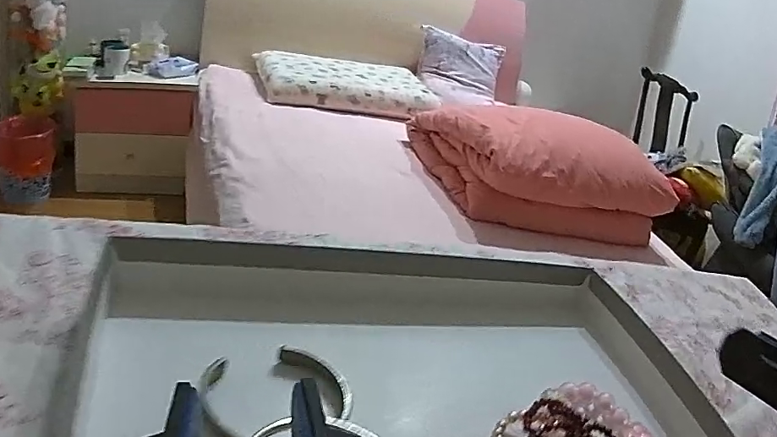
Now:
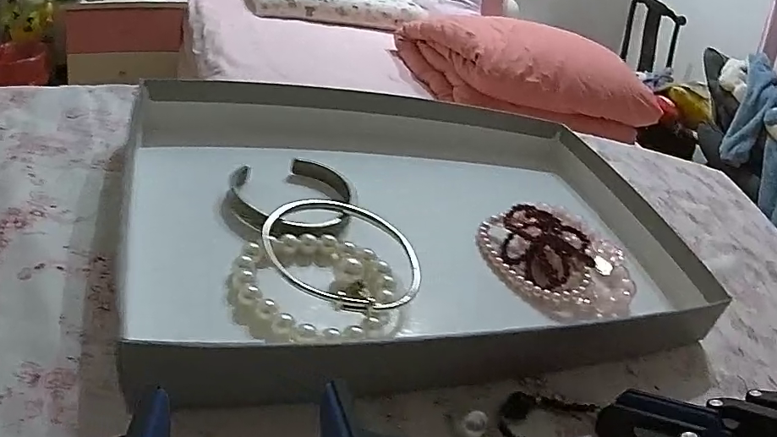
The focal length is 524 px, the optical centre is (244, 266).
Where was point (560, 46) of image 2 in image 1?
[575, 137]
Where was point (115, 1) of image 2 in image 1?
[125, 80]
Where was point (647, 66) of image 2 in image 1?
[659, 146]
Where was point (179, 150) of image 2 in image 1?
[149, 323]
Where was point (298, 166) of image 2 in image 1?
[286, 355]
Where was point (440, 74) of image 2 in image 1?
[454, 169]
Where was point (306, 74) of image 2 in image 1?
[315, 169]
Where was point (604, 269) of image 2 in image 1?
out of view
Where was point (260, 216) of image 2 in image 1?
out of view
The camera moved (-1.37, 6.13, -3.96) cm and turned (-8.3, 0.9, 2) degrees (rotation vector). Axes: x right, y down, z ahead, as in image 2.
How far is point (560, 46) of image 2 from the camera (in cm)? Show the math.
Match in image 1: (575, 137)
Lens distortion: too large to triangulate
Depth by eye ≈ 113.9 cm
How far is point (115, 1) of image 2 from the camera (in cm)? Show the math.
Match in image 1: (125, 80)
Lens distortion: too large to triangulate
Depth by eye ≈ 166.4 cm
